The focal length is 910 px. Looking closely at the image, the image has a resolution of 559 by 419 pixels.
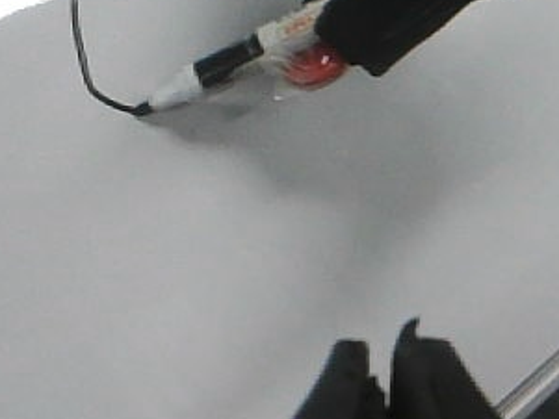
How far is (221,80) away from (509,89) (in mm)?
176

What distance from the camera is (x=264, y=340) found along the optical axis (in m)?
0.399

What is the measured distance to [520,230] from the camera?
46.9 centimetres

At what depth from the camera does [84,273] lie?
0.359 m

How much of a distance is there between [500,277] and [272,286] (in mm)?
134

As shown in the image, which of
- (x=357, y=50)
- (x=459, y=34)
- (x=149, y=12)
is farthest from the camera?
(x=459, y=34)

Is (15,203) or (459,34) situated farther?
(459,34)

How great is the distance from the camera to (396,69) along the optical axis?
1.400 feet

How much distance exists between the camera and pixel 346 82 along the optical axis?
1.358 ft

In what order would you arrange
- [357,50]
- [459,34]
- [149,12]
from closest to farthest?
[357,50]
[149,12]
[459,34]

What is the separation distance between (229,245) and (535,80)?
0.195 m

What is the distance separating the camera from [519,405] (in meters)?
0.468

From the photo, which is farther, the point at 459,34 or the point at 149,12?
the point at 459,34

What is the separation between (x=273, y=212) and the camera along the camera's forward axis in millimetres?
398

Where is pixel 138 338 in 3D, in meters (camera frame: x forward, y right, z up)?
(0.370, -0.055, -0.051)

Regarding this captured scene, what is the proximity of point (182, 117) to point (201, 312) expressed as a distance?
0.080 meters

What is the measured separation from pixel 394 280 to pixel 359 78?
9.7 centimetres

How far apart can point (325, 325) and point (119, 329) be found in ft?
0.313

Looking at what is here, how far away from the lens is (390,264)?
430 mm

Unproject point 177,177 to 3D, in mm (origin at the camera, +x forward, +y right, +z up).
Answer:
(376, -41, 13)

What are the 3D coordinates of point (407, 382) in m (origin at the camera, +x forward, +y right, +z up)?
(0.111, 0.016, -0.021)

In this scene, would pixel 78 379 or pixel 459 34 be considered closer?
pixel 78 379

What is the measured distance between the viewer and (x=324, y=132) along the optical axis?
0.409 m
